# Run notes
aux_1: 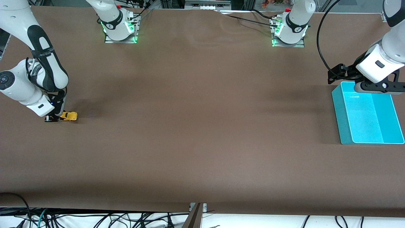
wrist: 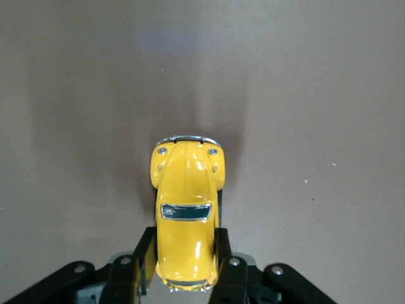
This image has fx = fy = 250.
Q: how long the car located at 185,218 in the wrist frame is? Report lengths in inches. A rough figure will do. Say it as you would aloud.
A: four inches
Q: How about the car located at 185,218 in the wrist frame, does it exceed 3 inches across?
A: no
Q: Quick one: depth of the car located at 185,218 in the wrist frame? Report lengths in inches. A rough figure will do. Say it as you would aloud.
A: five inches
